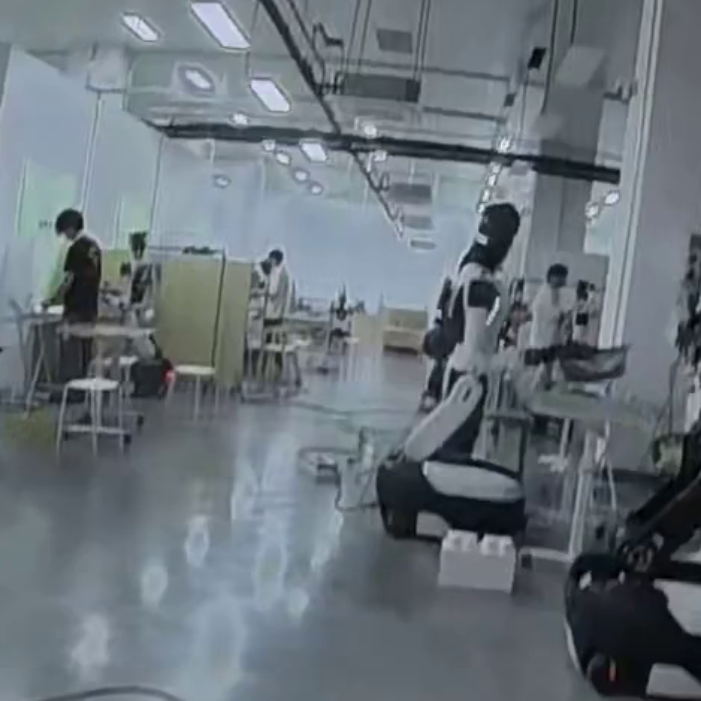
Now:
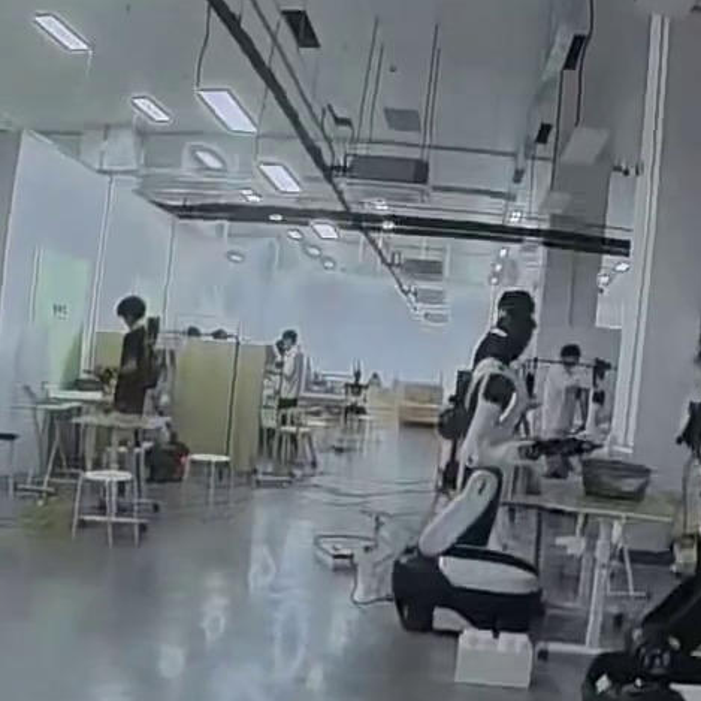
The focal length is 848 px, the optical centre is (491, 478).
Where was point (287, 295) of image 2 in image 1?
[273, 218]
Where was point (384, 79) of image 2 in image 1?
[378, 0]
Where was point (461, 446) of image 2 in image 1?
[445, 359]
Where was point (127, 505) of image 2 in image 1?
[112, 417]
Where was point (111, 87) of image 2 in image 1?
[100, 5]
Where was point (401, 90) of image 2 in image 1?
[394, 10]
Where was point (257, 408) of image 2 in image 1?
[242, 327]
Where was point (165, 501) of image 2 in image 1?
[149, 415]
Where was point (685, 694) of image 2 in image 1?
[668, 591]
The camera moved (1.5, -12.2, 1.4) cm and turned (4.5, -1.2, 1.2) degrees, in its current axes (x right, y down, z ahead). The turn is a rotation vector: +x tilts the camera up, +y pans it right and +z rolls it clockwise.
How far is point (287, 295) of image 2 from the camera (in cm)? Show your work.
Same point in image 1: (273, 218)
Lens distortion: too large to triangulate
Depth ≈ 693.6 cm
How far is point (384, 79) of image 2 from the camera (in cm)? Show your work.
Same point in image 1: (378, 0)
Lens distortion: too large to triangulate
Depth ≈ 738.9 cm
